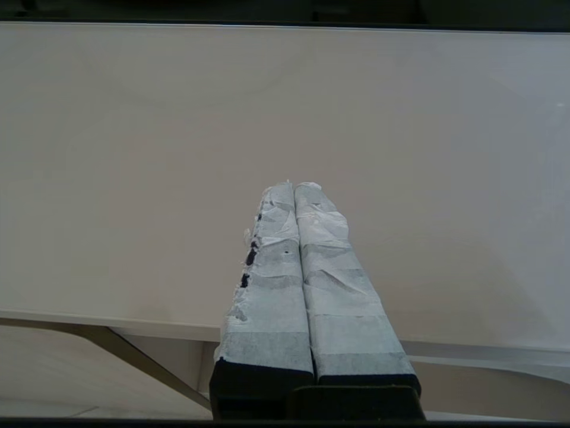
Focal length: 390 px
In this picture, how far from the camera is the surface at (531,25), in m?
It's roughly 0.36 m from the lens.

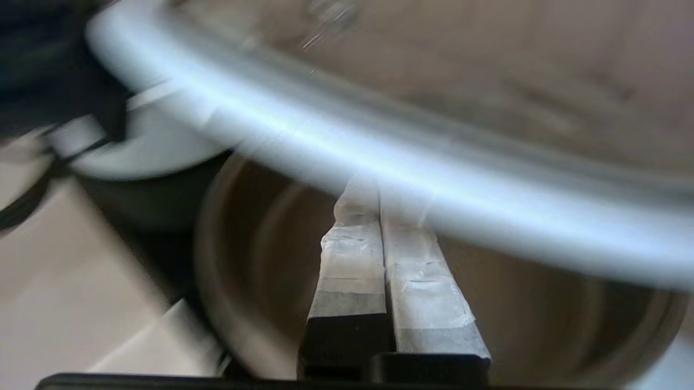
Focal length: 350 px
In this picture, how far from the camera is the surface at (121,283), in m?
It's roughly 0.35 m from the lens.

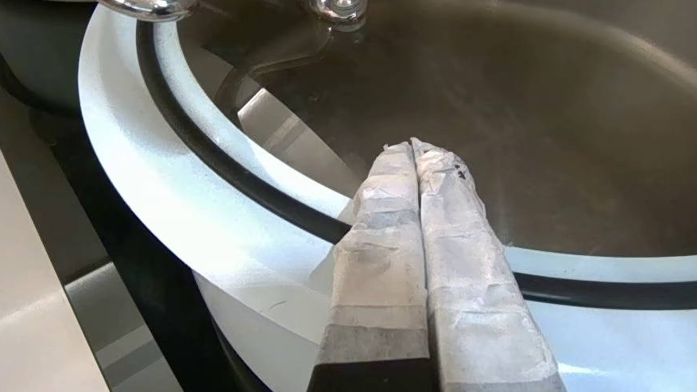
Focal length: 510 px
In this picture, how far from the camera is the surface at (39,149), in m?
It's roughly 0.28 m from the lens.

